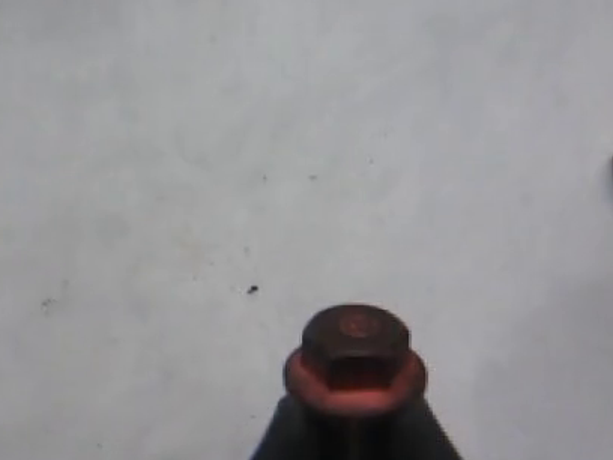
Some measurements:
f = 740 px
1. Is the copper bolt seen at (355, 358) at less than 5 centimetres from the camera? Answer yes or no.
No
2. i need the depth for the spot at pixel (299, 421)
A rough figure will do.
Approximately 9 centimetres
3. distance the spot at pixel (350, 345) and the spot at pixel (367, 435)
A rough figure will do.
Approximately 1 centimetre
